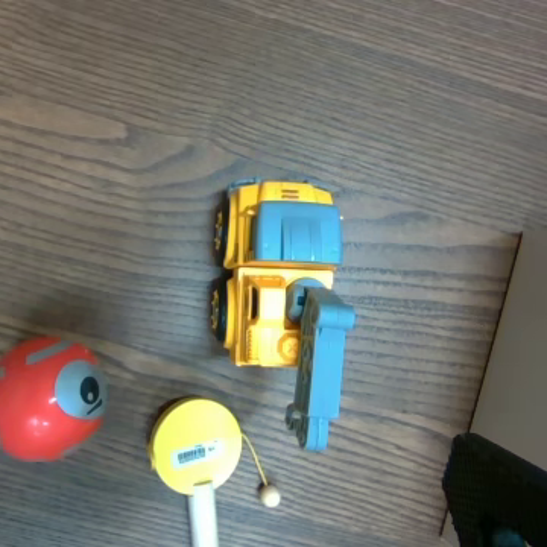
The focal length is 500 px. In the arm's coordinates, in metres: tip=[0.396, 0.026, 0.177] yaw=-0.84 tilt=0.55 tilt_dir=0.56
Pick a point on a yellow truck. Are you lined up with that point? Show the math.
Yellow truck: pixel (271, 274)
Spot straight below the gripper: (173, 362)
Offset right in the picture ≈ 0.042 m
Offset up in the picture ≈ 0.044 m
Picture right, in the arm's axes = (cos(yaw), sin(yaw)) = (cos(-0.84), sin(-0.84)) = (0.667, -0.745)
Picture up, in the arm's axes = (-sin(yaw), cos(yaw)) = (0.745, 0.667)
Move = offset right × picture right + offset up × picture up = 0.042 × (0.667, -0.745) + 0.044 × (0.745, 0.667) = (0.061, -0.002) m
Target = tip + move = (0.396, 0.026) + (0.061, -0.002) = (0.457, 0.024) m
Distance to move = √(0.061² + (-0.002)²) = 0.061 m
Lined up (within 0.02 m)? 0.061 ≥ 0.02, so no
